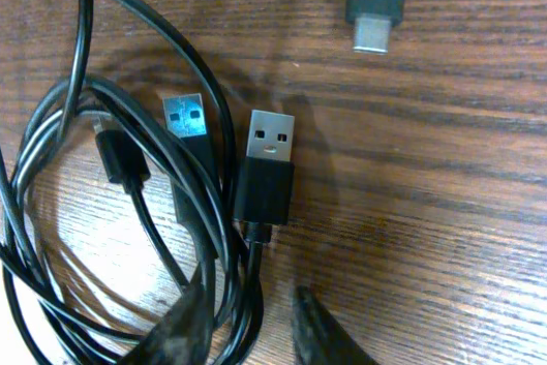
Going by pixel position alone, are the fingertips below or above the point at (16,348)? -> In the shot, the fingertips are above the point at (16,348).
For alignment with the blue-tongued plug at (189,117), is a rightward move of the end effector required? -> No
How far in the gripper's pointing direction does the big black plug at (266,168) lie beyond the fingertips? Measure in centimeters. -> Approx. 1 centimeter.
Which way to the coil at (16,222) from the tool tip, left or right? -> It's left for the coil at (16,222).
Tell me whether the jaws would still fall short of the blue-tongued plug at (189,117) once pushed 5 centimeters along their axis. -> No
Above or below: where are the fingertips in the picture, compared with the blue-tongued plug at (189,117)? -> The fingertips appear below the blue-tongued plug at (189,117) in the picture.
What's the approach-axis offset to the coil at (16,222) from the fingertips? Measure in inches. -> Around 2 inches forward.
